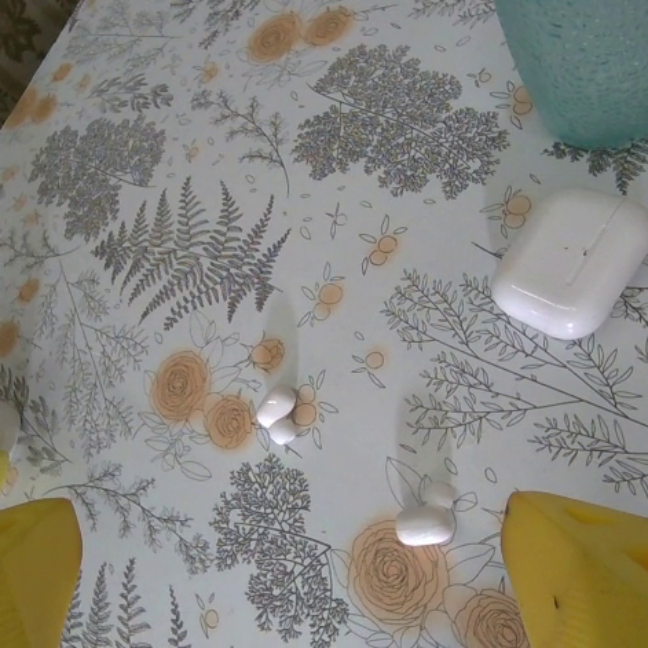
the white charging case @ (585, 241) in-plane fingertip correction: Right 113 millimetres / up 13 millimetres
distance from fingertips to the tiny white earbud @ (278, 401): 158 millimetres
fingers to the white charging case forward along the approach axis: 124 millimetres
